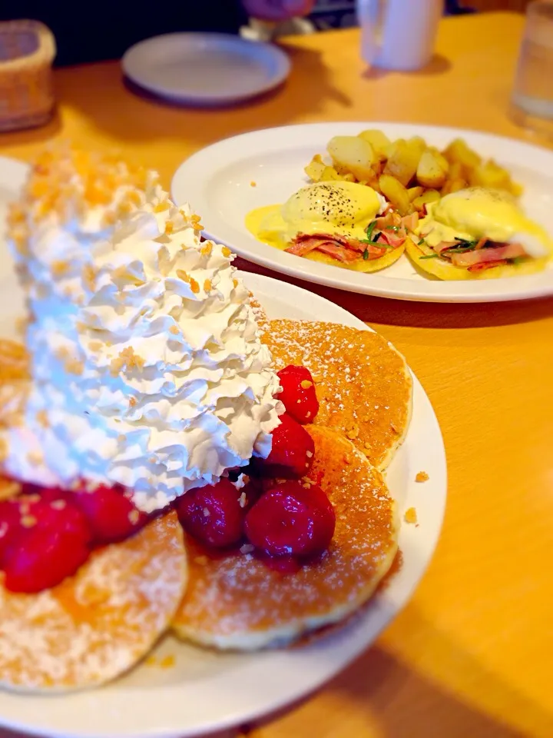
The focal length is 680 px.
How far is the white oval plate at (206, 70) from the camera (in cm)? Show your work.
Opposite edges: (122, 70), (291, 70)
Physical span ≈ 17.4 cm
Span in pixels = 291 - 122 = 169 px
Depth = focal length · physical span / span in pixels = 680 · 17.4 / 169 = 70.0 cm
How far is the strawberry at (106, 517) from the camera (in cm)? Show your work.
Opposite edges: (100, 485), (126, 537)
Physical span ≈ 2.2 cm
Span in pixels = √((126 - 100)² + (537 - 485)²) = 58 px
Depth = focal length · physical span / span in pixels = 680 · 2.2 / 58 = 25.8 cm
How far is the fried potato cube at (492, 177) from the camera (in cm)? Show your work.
Opposite edges: (469, 179), (510, 179)
Physical span ≈ 3.3 cm
Span in pixels = 510 - 469 = 41 px
Depth = focal length · physical span / span in pixels = 680 · 3.3 / 41 = 54.7 cm
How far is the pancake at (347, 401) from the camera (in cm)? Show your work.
Opposite edges: (266, 323), (408, 422)
Physical span ≈ 8.9 cm
Span in pixels = √((408 - 266)² + (422 - 323)²) = 173 px
Depth = focal length · physical span / span in pixels = 680 · 8.9 / 173 = 35.0 cm
